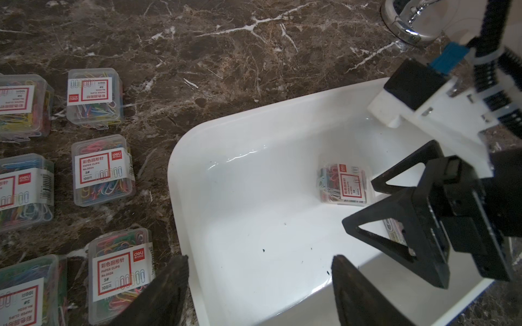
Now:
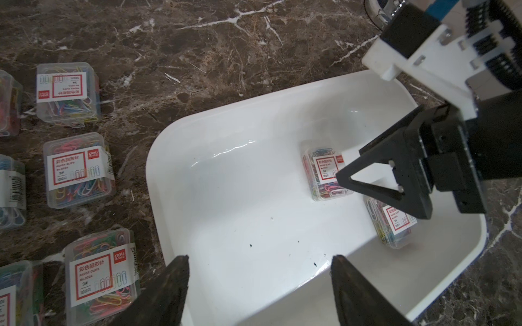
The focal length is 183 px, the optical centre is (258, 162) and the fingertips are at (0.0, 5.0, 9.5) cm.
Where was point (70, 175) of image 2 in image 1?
[95, 175]
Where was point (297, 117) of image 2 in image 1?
[311, 123]
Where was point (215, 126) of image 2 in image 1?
[231, 132]
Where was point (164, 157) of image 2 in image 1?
[184, 160]
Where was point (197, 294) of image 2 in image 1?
[211, 296]
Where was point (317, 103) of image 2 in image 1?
[331, 111]
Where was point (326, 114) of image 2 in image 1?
[340, 122]
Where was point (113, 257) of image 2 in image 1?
[133, 256]
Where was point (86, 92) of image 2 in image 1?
[111, 96]
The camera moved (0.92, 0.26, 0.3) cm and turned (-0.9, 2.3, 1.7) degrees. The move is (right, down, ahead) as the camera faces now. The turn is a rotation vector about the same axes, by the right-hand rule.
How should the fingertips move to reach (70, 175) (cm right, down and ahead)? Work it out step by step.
In image 1: (95, 175)
Lens distortion: small
Corrected for the turn = (95, 175) rotated by (0.9, -2.3, -1.7) degrees = (82, 178)
Disparity in x = 82 − 70 = 12 px
Pixels from centre = 82 − 258 = -176 px
Depth = (focal length × move right − pixels from centre × move ahead) ÷ disparity = (183 × 0.92 − (-176) × 0.3) ÷ 12 = (168.36 − (-52.8)) ÷ 12 = 221.16 ÷ 12 = 18.4 cm
Right of the camera = (x − centre x) × depth ÷ focal length = (70 − 258) × 18.4 ÷ 183 = -18.9 cm
Down from the camera = (y − centre y) × depth ÷ focal length = (175 − 162) × 18.4 ÷ 183 = 1.3 cm
From the fingertips = (right, down, depth) − fingertips = (-18.9, 1.3, 18.4) − (0.0, 5.0, 9.5) = (-18.9, -3.7, 8.9) cm
Between the fingers? no
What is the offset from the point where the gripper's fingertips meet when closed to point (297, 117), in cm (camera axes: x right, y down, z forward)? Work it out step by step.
In image 1: (311, 123)
Lens distortion: small
Corrected for the turn = (311, 123) rotated by (0.9, -2.3, -1.7) degrees = (302, 119)
Disparity in x = 302 − 297 = 5 px, too small to triangulate
Depth by eye ≈ 28.2 cm
Right of the camera ≈ 5.9 cm
Down from the camera ≈ -6.5 cm
From the fingertips = (right, down, depth) − fingertips = (5.9, -6.5, 28.2) − (0.0, 5.0, 9.5) = (5.9, -11.5, 18.7) cm
Between the fingers? no
